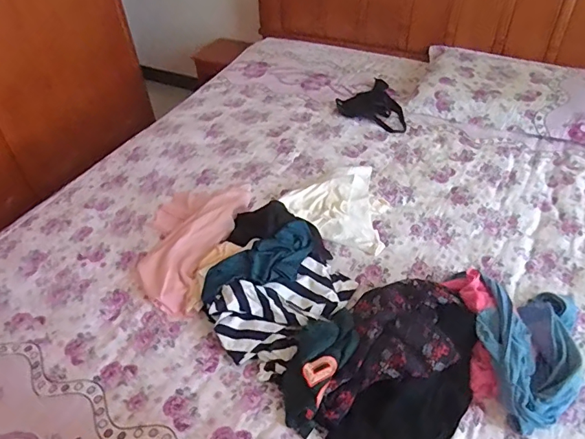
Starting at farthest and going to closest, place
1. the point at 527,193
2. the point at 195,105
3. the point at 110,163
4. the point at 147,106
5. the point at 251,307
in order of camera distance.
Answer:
1. the point at 147,106
2. the point at 195,105
3. the point at 110,163
4. the point at 527,193
5. the point at 251,307

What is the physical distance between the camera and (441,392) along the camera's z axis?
2.936ft

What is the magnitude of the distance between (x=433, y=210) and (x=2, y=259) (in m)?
1.24

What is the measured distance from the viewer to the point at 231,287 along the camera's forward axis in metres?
1.04

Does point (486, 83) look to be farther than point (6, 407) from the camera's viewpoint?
Yes

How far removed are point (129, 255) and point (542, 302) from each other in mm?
1047

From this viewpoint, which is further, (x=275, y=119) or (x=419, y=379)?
(x=275, y=119)

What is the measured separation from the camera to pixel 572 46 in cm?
184.7

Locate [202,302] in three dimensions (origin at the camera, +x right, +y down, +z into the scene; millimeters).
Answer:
(-212, 195, 1082)

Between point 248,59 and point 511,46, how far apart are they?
47.14 inches

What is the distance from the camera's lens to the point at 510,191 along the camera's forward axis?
1.40 metres

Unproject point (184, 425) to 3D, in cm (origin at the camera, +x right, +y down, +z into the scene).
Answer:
(-21.3, 40.7, 90.6)

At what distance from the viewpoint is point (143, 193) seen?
1.49 meters

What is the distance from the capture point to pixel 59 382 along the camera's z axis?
0.99 meters

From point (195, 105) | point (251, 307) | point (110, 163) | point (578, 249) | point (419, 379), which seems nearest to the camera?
point (419, 379)

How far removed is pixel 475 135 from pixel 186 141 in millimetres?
1059

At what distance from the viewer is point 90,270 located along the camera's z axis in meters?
1.23

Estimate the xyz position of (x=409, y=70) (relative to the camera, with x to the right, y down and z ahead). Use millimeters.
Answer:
(524, -662, 2043)

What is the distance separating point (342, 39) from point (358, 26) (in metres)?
0.11

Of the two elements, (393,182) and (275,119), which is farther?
(275,119)

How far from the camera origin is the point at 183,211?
1.42 metres

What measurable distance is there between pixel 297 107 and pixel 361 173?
512 millimetres

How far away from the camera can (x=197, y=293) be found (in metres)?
1.10
